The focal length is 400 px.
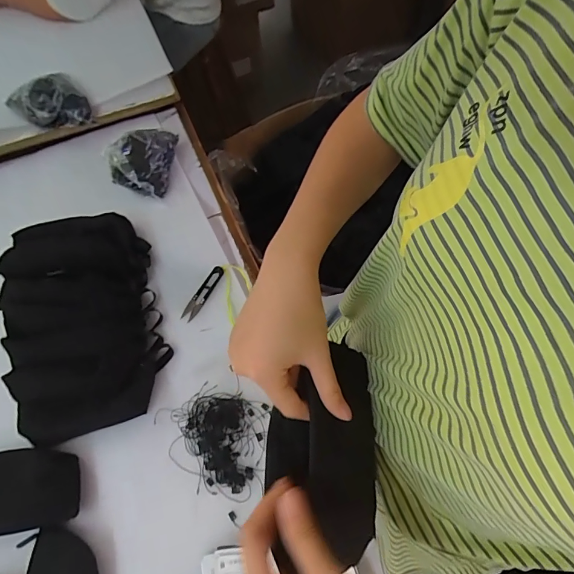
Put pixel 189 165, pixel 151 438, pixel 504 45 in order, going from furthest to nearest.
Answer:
pixel 189 165 > pixel 151 438 > pixel 504 45

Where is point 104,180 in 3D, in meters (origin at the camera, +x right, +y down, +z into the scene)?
(-0.385, -0.224, 0.848)

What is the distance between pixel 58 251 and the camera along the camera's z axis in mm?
622

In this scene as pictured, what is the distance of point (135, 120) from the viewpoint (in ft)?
2.86

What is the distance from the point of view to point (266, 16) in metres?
1.83

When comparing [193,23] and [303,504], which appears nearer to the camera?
[303,504]

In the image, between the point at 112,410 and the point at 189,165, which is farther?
the point at 189,165

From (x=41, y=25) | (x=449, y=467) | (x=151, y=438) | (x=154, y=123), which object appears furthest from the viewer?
(x=41, y=25)

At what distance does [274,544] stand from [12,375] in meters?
0.47

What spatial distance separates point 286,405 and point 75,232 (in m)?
0.51

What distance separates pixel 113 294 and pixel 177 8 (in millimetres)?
957

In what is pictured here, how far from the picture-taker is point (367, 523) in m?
0.32

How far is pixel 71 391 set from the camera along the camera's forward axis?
21.67 inches

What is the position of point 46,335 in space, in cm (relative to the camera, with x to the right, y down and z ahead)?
(-33.5, 6.7, 56.0)

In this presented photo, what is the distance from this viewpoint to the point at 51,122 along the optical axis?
0.78 meters

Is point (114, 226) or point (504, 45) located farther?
point (114, 226)

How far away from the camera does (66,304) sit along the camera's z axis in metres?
0.59

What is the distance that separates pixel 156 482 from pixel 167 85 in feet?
2.51

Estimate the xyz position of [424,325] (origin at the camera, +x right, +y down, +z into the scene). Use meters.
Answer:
(0.088, 0.025, 0.257)

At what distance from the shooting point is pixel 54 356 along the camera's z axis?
54.9cm

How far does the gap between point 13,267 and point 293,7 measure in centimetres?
214.3

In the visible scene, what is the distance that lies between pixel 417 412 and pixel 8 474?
1.767 feet

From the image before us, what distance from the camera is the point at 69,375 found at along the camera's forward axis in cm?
55.0
